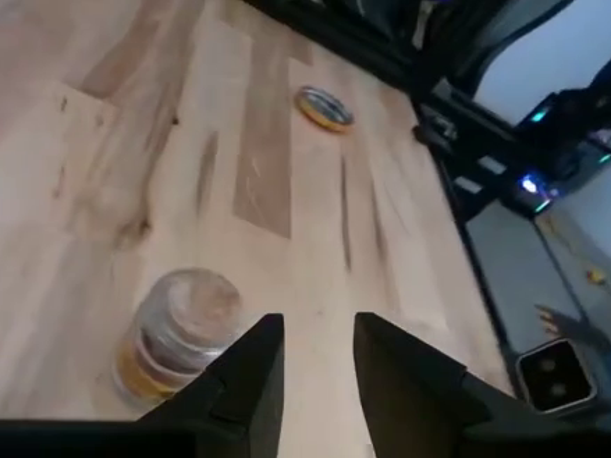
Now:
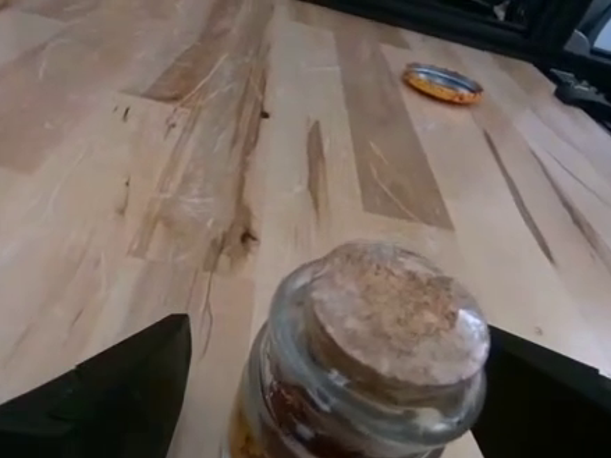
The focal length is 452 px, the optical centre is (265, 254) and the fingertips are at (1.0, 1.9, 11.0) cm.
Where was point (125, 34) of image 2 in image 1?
[67, 13]
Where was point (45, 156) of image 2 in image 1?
out of view
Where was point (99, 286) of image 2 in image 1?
[39, 252]
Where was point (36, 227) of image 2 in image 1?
out of view
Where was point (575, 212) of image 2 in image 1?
[380, 233]
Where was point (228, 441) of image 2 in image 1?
[116, 356]
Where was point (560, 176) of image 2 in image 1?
[383, 204]
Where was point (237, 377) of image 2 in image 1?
[124, 319]
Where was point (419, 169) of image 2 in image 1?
[282, 185]
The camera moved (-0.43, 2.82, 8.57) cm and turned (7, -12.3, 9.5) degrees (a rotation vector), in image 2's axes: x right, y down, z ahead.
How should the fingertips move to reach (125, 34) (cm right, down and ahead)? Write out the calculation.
Same point in image 1: (67, 13)
Lens distortion: small
Corrected for the turn = (67, 13) rotated by (-7, 12.3, -9.5) degrees = (153, 117)
Disparity in y = 117 − 34 = 83 px
Pixels from centre = 117 − 254 = -137 px
Depth = (focal length × move down − pixels from centre × move ahead) / disparity = (452 × 2.82 − (-137) × 8.57) / 83 = (1274.64 − (-1174.09)) / 83 = 2448.73 / 83 = 29.5 cm
Right of the camera ≈ -9.2 cm
Down from the camera ≈ -14.5 cm
Offset = (right, down, depth) − fingertips = (-9.2, -14.5, 29.5) − (1.0, 1.9, 11.0) = (-10.2, -16.4, 18.5) cm
Between the fingers? no
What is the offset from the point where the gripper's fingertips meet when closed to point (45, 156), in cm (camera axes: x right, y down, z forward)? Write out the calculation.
Same point in image 1: out of view, so can't triangulate
Estimated depth ≈ 17.7 cm
Right of the camera = (x − centre x) × depth / focal length = (45 − 265) × 17.7 / 452 = -8.6 cm
Down from the camera = (y − centre y) × depth / focal length = (156 − 254) × 17.7 / 452 = -3.8 cm
Offset = (right, down, depth) − fingertips = (-8.6, -3.8, 17.7) − (1.0, 1.9, 11.0) = (-9.6, -5.7, 6.7) cm
Between the fingers? no
